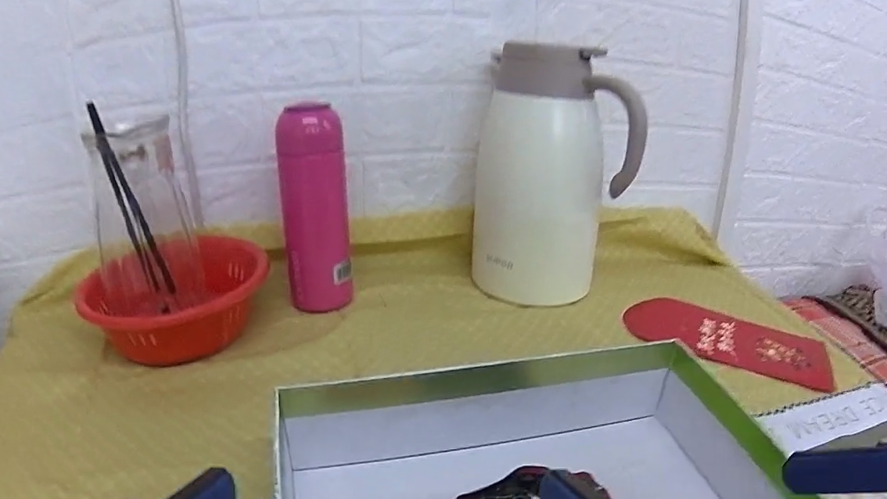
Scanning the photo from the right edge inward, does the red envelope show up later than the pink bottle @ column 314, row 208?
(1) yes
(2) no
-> 2
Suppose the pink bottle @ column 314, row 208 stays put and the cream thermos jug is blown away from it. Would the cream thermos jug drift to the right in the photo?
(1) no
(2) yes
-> 2
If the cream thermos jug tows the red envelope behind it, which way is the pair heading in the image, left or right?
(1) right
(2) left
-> 2
